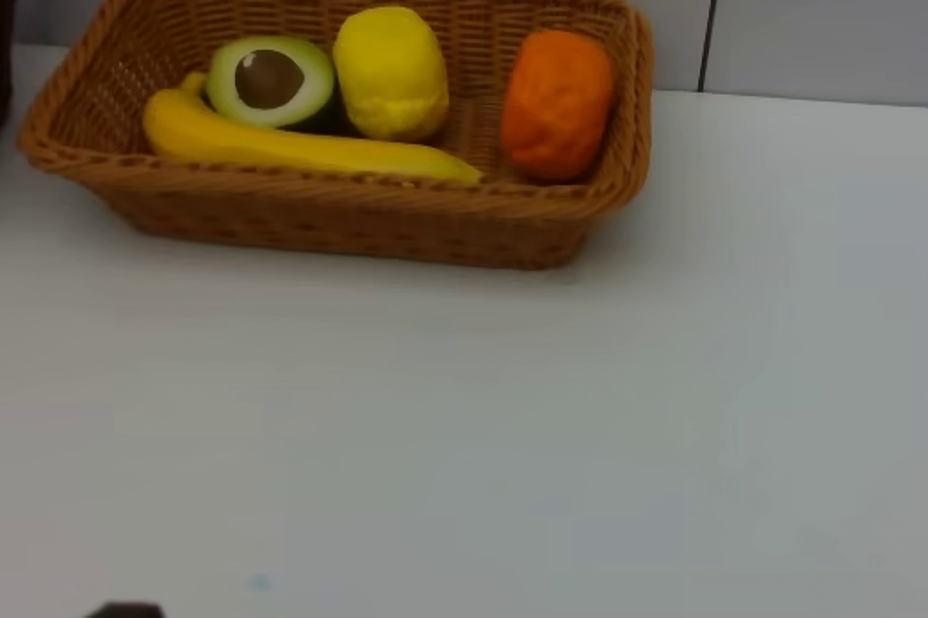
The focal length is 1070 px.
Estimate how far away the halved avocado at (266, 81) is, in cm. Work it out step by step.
True size: about 6.8 cm
Edge pixels: (207, 81), (333, 81)
Size in the image = 333 - 207 = 126 px
Distance from the camera = focal length * true size / size in the image = 1070 * 6.8 / 126 = 57.7 cm
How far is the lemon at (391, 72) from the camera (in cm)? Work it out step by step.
True size: about 7.3 cm
Edge pixels: (375, 8), (408, 139)
Size in the image = sqrt((408 - 375)^2 + (139 - 8)^2) = 135 px
Distance from the camera = focal length * true size / size in the image = 1070 * 7.3 / 135 = 57.9 cm
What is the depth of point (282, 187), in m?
0.49
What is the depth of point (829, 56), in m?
0.66
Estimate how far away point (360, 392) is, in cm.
49.6
